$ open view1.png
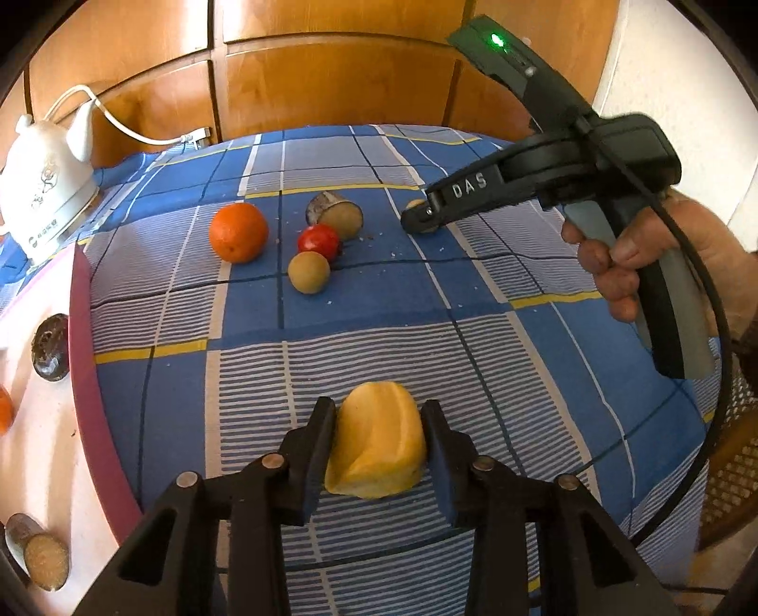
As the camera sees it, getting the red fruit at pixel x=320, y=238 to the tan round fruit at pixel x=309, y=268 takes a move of 0.1 inches left, 0.8 inches down and 0.6 inches back.
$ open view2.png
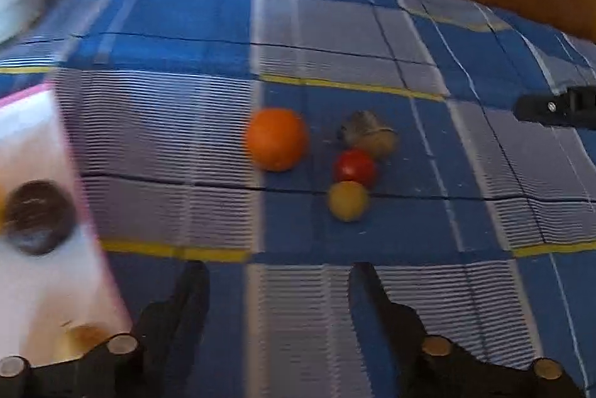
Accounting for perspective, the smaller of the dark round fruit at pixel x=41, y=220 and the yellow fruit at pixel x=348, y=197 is the yellow fruit.
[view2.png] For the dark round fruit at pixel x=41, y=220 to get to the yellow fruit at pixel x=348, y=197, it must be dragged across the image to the right.
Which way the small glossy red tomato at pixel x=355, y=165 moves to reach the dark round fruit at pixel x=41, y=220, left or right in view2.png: left.
